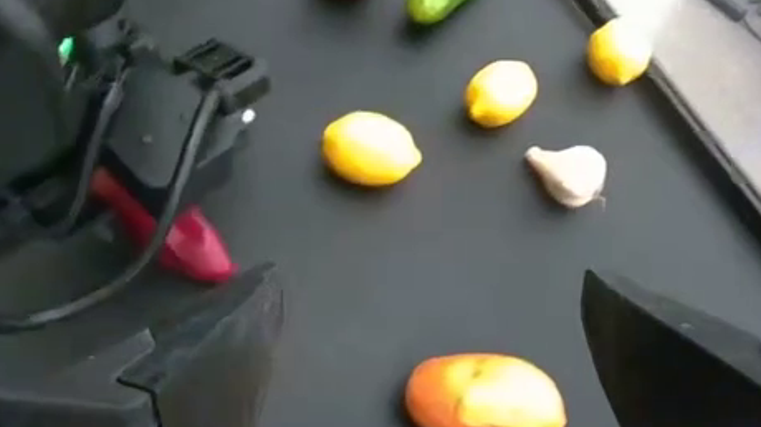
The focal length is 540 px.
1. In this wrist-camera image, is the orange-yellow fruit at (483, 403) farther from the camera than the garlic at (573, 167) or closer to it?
Closer
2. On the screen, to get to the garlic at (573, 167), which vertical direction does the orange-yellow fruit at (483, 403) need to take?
Up
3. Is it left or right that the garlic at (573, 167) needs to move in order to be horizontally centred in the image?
Left
